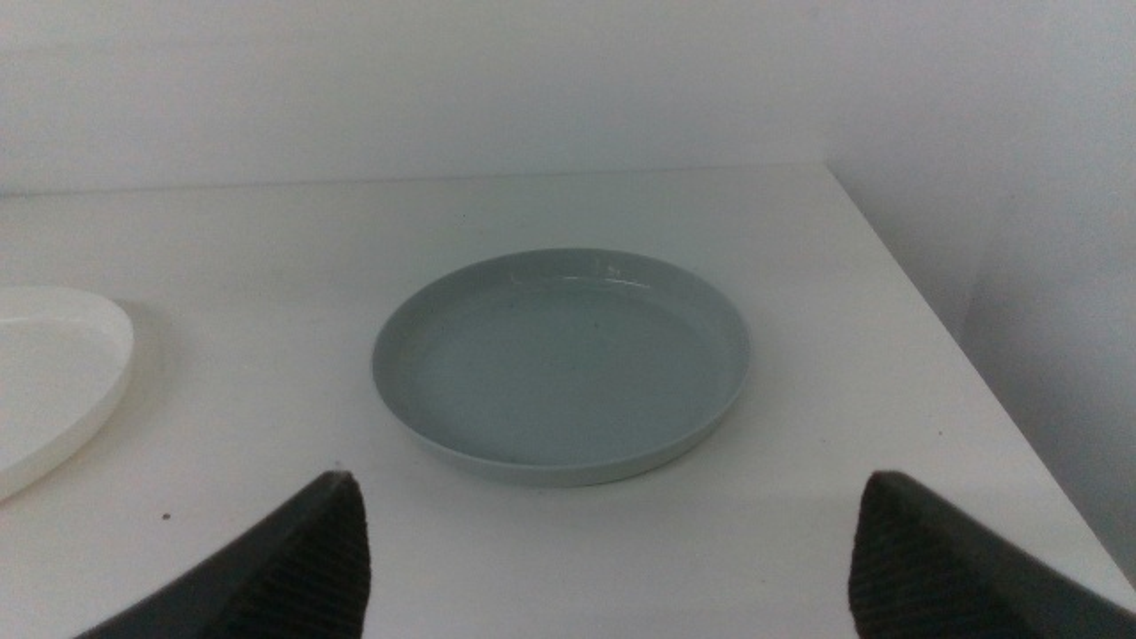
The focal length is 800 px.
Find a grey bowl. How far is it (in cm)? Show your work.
Location: (560, 362)
Edges: (373, 367), (746, 367)
Apparent span = 746 - 373 = 373 px
Real span ≈ 17.9 cm
Depth = focal length * real span / apparent span = 800 * 17.9 / 373 = 38.4 cm
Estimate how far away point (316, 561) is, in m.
0.098
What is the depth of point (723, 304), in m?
0.421
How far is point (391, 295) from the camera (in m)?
0.475
